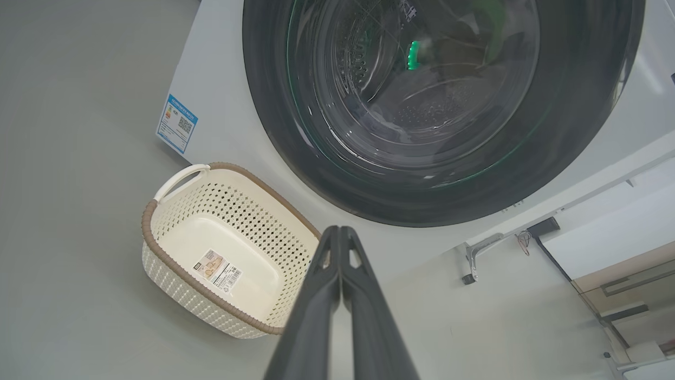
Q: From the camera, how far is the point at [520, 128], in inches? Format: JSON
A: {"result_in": 14.3}
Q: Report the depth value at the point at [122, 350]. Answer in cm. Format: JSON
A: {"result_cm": 34.0}
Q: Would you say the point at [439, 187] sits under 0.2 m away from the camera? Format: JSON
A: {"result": false}
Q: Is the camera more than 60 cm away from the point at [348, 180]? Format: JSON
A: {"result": false}
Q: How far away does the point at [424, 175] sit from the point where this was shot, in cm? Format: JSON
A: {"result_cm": 43.6}
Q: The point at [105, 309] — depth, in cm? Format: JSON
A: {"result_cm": 35.6}
